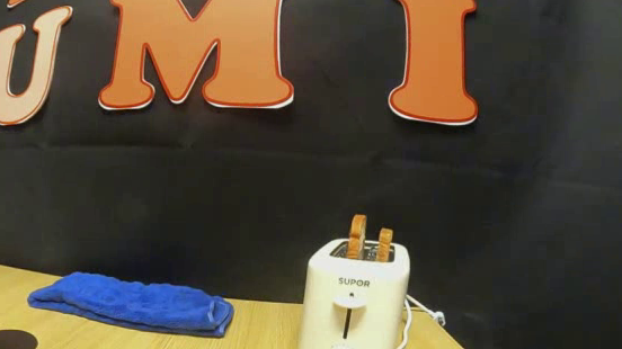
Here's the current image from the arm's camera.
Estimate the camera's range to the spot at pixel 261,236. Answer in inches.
25.0 inches
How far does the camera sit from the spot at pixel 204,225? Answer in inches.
25.1 inches
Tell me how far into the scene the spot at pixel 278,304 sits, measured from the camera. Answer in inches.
25.9 inches
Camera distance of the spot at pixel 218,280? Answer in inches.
25.7 inches
